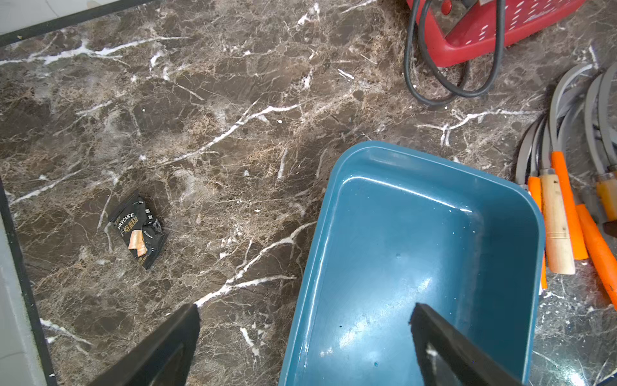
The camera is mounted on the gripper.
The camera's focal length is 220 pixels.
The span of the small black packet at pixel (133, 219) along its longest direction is 8 cm.
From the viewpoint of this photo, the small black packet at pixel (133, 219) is 26 cm away.
